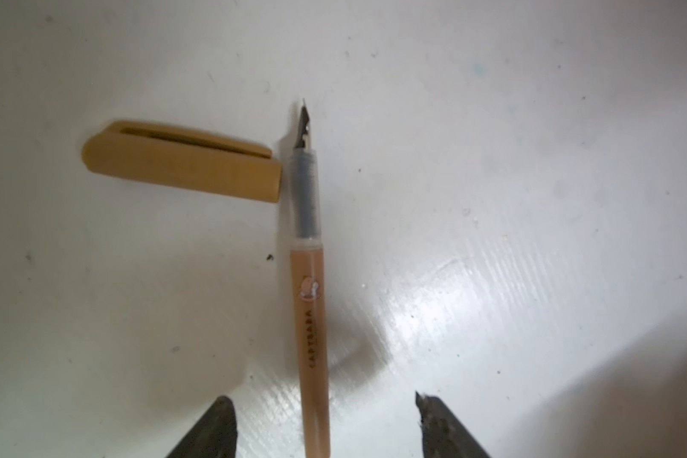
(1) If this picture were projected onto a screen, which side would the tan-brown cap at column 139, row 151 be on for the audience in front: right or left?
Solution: left
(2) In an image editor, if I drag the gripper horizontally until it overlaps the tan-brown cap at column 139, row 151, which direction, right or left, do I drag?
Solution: left
